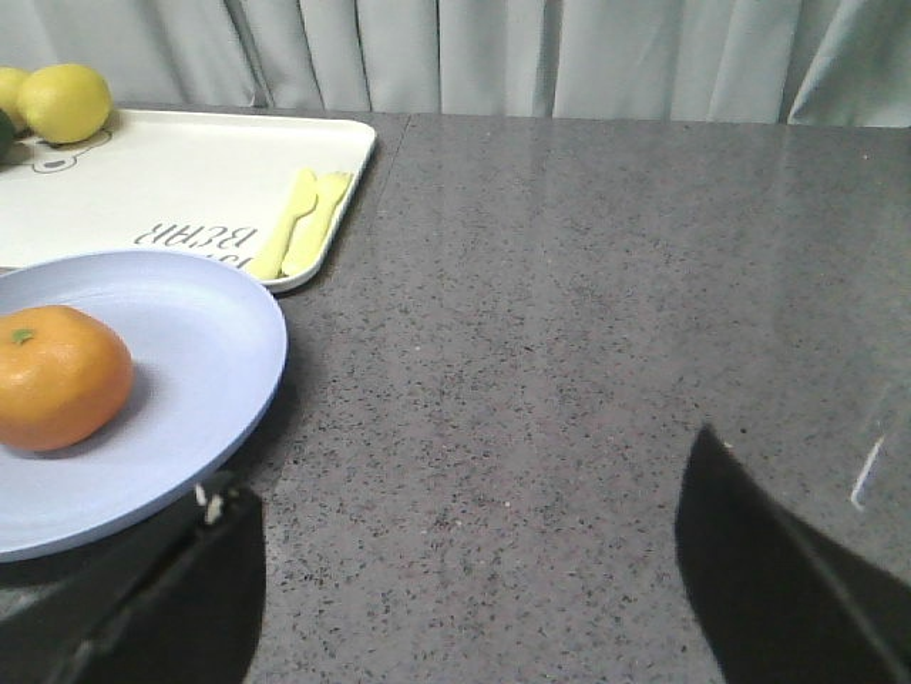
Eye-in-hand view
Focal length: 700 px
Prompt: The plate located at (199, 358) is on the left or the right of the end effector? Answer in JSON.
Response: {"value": "left"}

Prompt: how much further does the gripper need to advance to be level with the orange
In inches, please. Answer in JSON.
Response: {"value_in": 8.1}

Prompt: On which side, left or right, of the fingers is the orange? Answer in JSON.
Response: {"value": "left"}

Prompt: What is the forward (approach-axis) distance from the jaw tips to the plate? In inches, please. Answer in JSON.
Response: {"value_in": 11.1}

